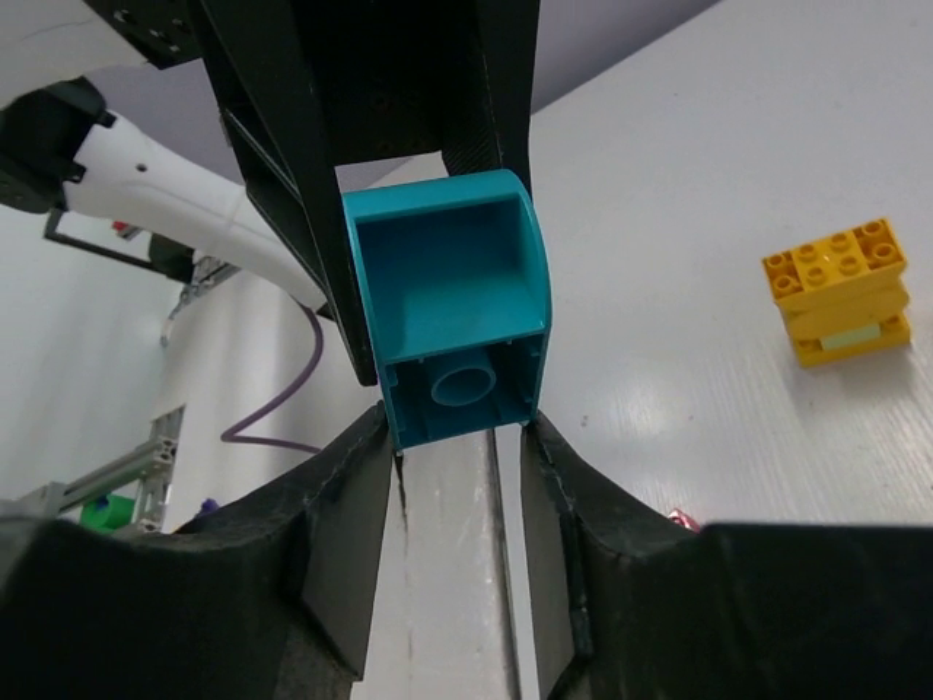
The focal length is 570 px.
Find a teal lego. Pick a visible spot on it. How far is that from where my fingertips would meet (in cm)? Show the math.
Where the fingertips would meet: pixel (457, 418), depth ≈ 14.9 cm
Teal lego: pixel (448, 251), depth ≈ 10.2 cm
Ahead = object depth - fingertip depth = 10.2 - 14.9 = -4.7 cm
Right of the fingertips ≈ 0.0 cm
Down from the fingertips ≈ -3.6 cm
Distance = sqrt(ahead^2 + right^2 + down^2) = sqrt((-4.7)^2 + 0.0^2 + (-3.6)^2) = 5.9 cm
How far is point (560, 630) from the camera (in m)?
0.071
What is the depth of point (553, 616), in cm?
7.7
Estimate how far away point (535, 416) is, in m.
0.129
